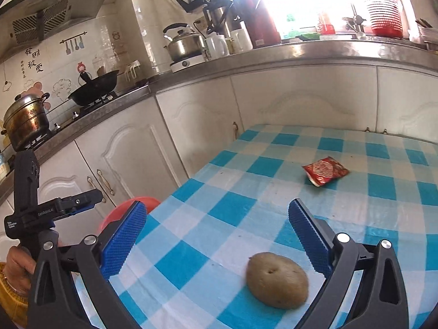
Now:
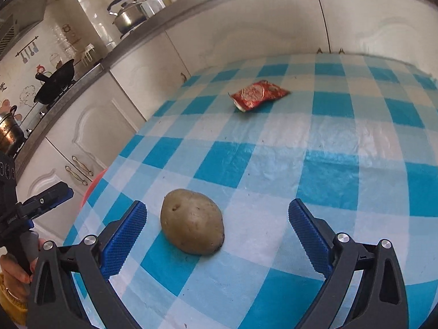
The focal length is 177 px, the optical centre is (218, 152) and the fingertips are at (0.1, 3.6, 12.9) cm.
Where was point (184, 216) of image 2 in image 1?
[284, 279]
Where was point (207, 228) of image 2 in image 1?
[302, 288]
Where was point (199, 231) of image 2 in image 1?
[298, 291]
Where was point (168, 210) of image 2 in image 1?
[263, 272]
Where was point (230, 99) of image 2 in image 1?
[301, 170]
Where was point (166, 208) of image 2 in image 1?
[260, 271]
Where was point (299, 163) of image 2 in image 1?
[361, 237]
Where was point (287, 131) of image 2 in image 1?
[352, 209]
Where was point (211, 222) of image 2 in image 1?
[304, 282]
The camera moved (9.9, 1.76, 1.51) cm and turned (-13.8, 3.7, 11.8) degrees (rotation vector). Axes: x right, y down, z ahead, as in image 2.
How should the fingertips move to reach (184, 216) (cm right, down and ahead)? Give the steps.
In image 1: (284, 279)
Lens distortion: too large to triangulate
Depth by eye: about 13.6 cm
Right of the camera: about -2.8 cm
Down from the camera: about 5.2 cm
From the fingertips = (right, down, depth) - fingertips = (-2.8, 5.2, 13.6) - (0.1, 3.6, 12.9) = (-2.9, 1.6, 0.7) cm
Between the fingers? maybe
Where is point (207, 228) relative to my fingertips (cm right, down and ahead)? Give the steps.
In image 1: (302, 288)
Lens distortion: too large to triangulate
Depth by eye: about 12.8 cm
Right of the camera: about -0.9 cm
Down from the camera: about 5.9 cm
From the fingertips = (right, down, depth) - fingertips = (-0.9, 5.9, 12.8) - (0.1, 3.6, 12.9) = (-1.0, 2.3, -0.1) cm
Between the fingers? no
